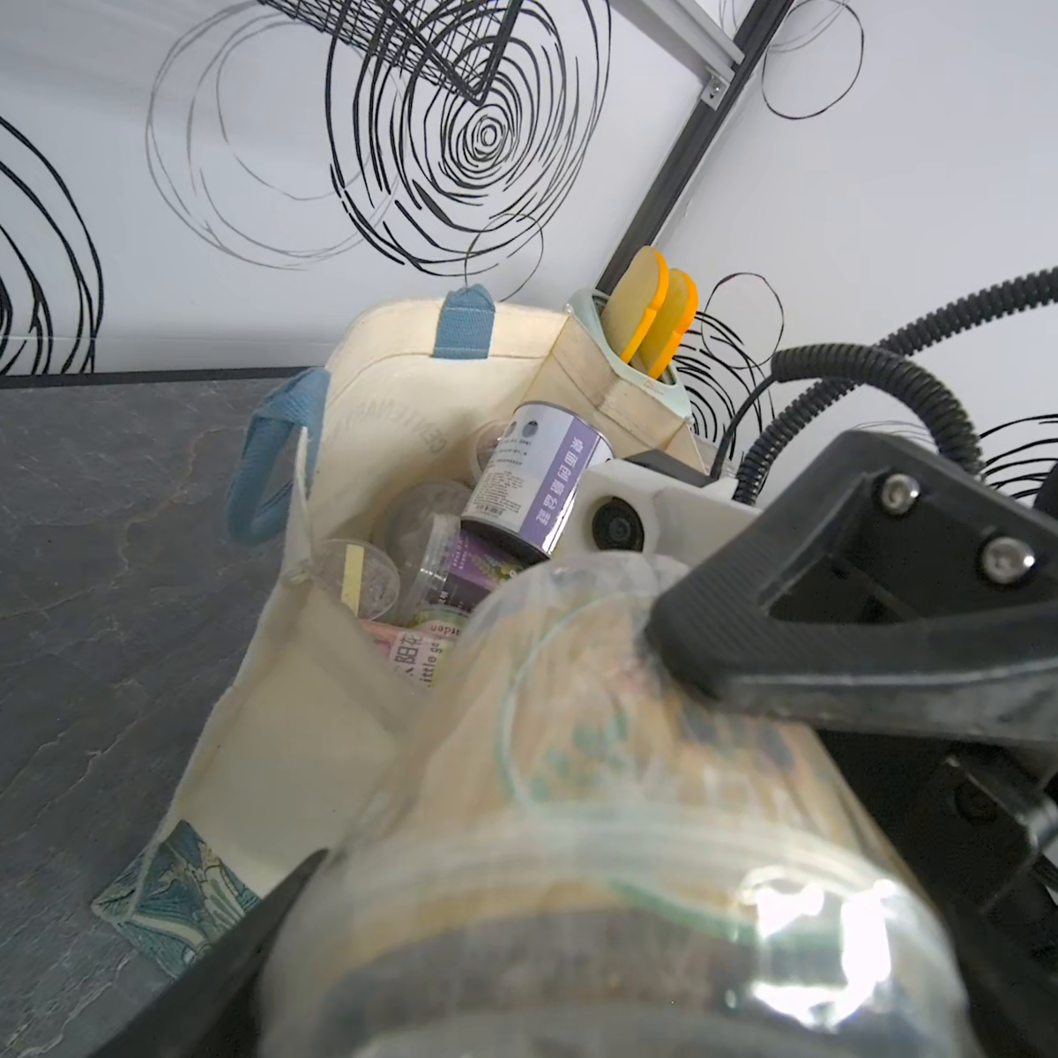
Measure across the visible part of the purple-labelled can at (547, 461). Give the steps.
Real size ≈ 8.8 cm
Opposite edges: (497, 545), (575, 415)
Size in the image = √((575 - 497)² + (545 - 415)²) = 152 px
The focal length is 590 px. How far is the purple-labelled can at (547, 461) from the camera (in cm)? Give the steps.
Depth = focal length · real size / size in the image = 590 · 8.8 / 152 = 34.2 cm
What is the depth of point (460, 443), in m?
0.41
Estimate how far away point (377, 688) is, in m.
0.18
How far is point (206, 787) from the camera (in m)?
0.22
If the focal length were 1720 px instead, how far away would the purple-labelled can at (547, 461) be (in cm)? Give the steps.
Depth = focal length · real size / size in the image = 1720 · 8.8 / 152 = 99.6 cm
